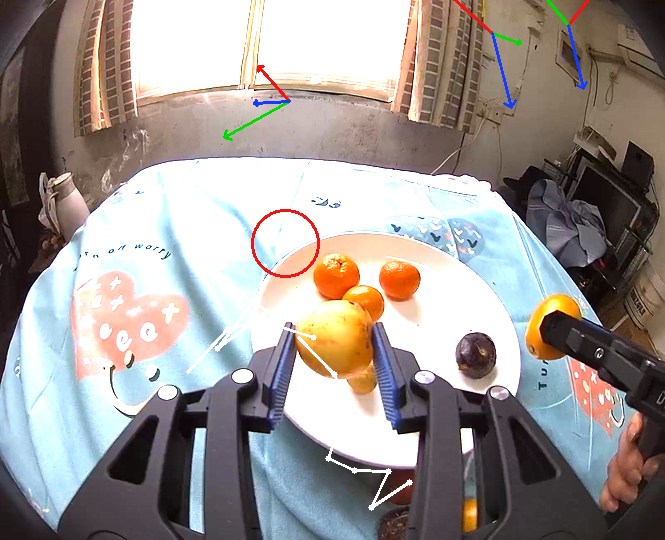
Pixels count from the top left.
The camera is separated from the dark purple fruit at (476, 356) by 7.6 inches.
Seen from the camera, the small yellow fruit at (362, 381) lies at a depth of 6.9 inches.
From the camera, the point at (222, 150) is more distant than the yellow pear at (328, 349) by 30.9 inches.
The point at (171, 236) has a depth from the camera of 10.8 inches.
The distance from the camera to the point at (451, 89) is 26.4 inches.
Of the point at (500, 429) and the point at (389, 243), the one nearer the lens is the point at (500, 429).
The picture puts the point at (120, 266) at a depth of 9.3 inches.
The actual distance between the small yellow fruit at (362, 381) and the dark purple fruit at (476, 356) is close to 4.3 inches.
